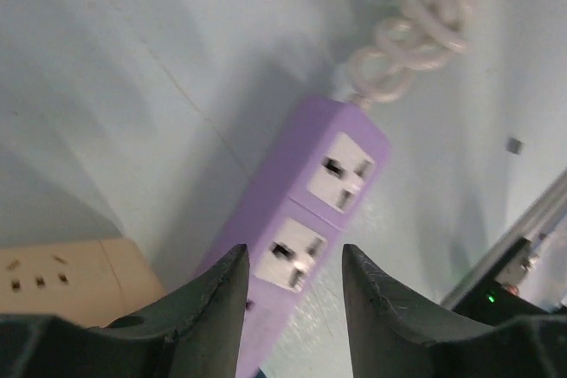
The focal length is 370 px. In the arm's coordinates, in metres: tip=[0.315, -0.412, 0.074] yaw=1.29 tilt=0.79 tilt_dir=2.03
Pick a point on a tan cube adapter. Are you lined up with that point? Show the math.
Tan cube adapter: pixel (87, 281)
Where the gripper would land if lowered straight down: (225, 206)
Offset right in the image ≈ -0.071 m
Offset up in the image ≈ 0.000 m
Image right, in the arm's axes = (cos(yaw), sin(yaw)) = (cos(1.29), sin(1.29)) = (0.277, 0.961)
Image up, in the arm's axes = (-sin(yaw), cos(yaw)) = (-0.961, 0.277)
Move = offset right * image right + offset up * image up = -0.071 * (0.277, 0.961) + 0.000 * (-0.961, 0.277) = (-0.020, -0.068) m
New position = tip + move = (0.315, -0.412) + (-0.020, -0.068) = (0.295, -0.480) m
Length of the move = sqrt((-0.020)^2 + (-0.068)^2) = 0.071 m
Lined up (within 0.02 m)? 0.071 >= 0.02, so no
